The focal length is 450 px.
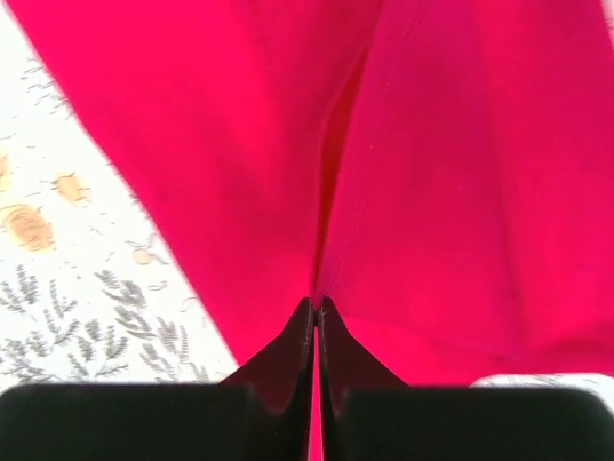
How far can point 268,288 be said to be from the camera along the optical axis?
220mm

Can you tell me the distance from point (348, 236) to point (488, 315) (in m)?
0.08

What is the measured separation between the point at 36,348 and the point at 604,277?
31.4 cm

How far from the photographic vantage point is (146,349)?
10.25 inches

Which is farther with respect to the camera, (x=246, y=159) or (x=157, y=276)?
(x=157, y=276)

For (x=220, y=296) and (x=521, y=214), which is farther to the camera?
(x=220, y=296)

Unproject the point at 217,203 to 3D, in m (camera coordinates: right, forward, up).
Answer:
(-0.041, 0.208, 0.012)

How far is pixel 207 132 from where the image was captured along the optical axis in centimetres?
19.7

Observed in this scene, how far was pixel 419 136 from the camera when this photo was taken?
0.19 meters

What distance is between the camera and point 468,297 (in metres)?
0.21

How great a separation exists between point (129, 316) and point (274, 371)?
194 mm

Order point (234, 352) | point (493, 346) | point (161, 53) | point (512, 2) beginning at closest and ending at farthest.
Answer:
point (512, 2)
point (161, 53)
point (493, 346)
point (234, 352)

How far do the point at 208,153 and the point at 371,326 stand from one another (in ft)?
0.36

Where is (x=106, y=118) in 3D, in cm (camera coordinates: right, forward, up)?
(-8.8, 20.1, 4.9)

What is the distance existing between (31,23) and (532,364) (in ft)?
0.90

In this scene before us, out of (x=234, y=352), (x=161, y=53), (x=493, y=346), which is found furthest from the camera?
(x=234, y=352)

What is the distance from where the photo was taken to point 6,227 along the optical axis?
0.24m

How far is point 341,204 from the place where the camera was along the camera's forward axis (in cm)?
19.8

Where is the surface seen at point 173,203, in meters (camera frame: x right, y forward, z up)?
(-0.062, 0.211, 0.013)

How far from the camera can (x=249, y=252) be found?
214mm

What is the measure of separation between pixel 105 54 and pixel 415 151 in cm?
13.5

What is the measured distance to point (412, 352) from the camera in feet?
0.72

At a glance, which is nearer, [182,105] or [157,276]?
[182,105]
